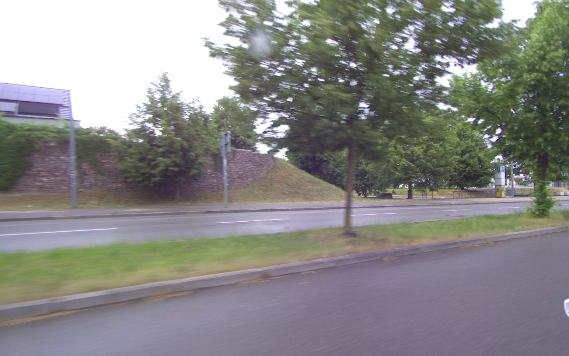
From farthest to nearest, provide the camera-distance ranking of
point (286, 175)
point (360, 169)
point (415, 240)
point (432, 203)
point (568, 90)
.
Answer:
point (360, 169), point (286, 175), point (432, 203), point (568, 90), point (415, 240)

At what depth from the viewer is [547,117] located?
11.3 m

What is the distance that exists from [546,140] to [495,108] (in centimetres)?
221

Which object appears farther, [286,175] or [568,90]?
[286,175]

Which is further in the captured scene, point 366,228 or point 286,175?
point 286,175

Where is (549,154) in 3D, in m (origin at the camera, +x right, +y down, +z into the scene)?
(10.12, -0.86, 11.74)

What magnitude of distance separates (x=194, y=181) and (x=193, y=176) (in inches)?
13.1

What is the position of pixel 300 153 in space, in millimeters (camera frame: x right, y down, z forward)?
(380, -573, 7375)

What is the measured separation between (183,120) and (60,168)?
22.5 ft

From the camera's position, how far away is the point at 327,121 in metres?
5.48

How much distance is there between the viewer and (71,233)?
789 centimetres

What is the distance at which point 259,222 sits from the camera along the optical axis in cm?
1046

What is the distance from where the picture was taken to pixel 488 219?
434 inches

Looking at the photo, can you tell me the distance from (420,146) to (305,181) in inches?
418

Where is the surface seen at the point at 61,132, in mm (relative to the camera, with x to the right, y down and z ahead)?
(-11801, -2293, 16130)

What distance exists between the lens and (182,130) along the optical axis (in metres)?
16.2

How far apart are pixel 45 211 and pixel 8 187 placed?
540 cm

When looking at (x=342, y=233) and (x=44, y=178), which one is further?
(x=44, y=178)

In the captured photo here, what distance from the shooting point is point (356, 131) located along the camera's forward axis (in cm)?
554

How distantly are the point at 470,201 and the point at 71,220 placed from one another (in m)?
25.4

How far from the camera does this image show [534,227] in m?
9.20

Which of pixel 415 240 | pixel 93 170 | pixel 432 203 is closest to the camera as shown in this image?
pixel 415 240

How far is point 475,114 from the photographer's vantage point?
42.9 ft
